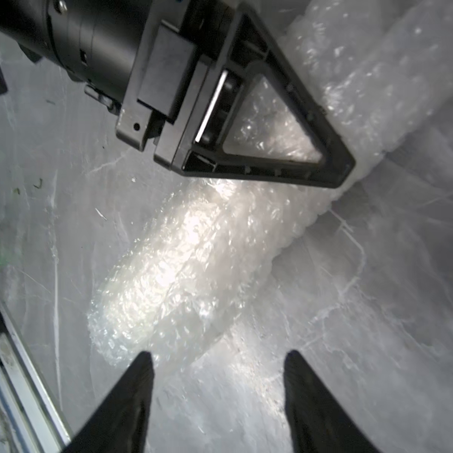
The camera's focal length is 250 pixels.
Prompt: Should the hand be moved left or right to match up with the bubble wrap at (381, 67)?
Response: Relative to the end effector, the bubble wrap at (381, 67) falls on the right.

Prompt: I need the approach-axis distance from the fingertips to the bubble wrap at (381, 67).
Response: The approach-axis offset between the TCP and the bubble wrap at (381, 67) is 0.060 m.

Prompt: Q: Based on the wrist camera image, which vertical direction must the end effector shift to point directly at the bubble wrap at (381, 67)?
Response: In the camera picture, the jaws need to travel toward the bubble wrap at (381, 67) by going up.

